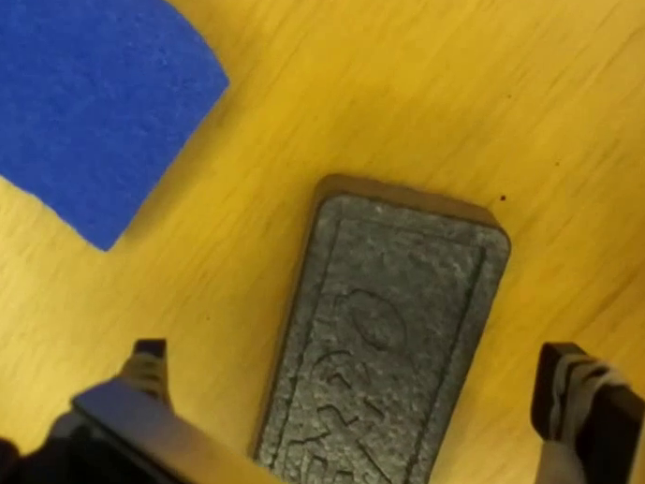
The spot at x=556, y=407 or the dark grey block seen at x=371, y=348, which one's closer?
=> The spot at x=556, y=407.
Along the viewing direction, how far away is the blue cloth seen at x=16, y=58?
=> 17.1 centimeters.
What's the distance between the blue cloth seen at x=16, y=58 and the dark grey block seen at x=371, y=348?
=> 12.1 centimeters.
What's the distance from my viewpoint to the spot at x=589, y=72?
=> 20.0 centimeters.
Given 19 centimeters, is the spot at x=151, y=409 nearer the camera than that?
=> Yes.
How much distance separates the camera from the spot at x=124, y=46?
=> 17.2 centimeters.
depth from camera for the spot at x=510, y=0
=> 19.4 centimeters.
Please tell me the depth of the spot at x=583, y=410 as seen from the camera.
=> 14.9 centimeters.
